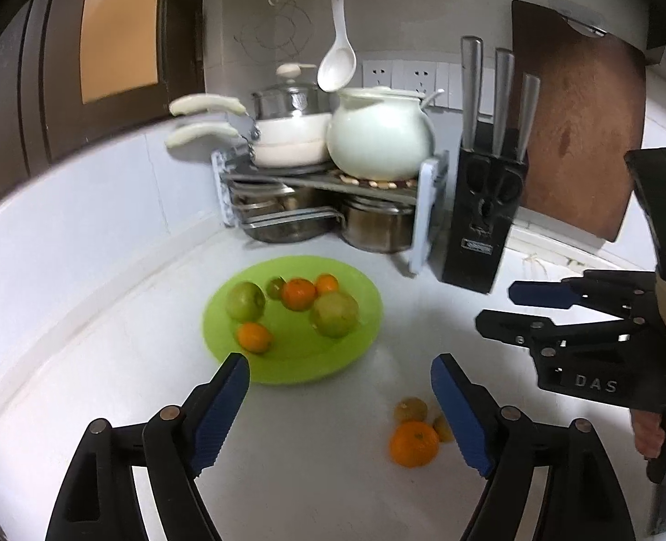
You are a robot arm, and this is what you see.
Question: I need to know which is nearer the camera, pixel (139,274) or pixel (218,252).
Answer: Pixel (139,274) is closer to the camera.

Question: How much larger is the depth of pixel (360,102) than that of pixel (363,390), in mm?
Answer: About 48 millimetres.

Question: which of pixel (191,298) and pixel (555,337) does the camera see from farther away
Answer: Pixel (191,298), it's more distant.

Question: Depth reading at pixel (488,123), in mm?
Answer: I'd say 250 millimetres.

Question: Find the real distance, not the image one, between pixel (488,123) and pixel (218,252). Measure in mm.
Answer: Somewhere around 477 millimetres.

Question: distance pixel (191,298) and pixel (363,390)
Measure in mm.
Answer: Around 285 millimetres.

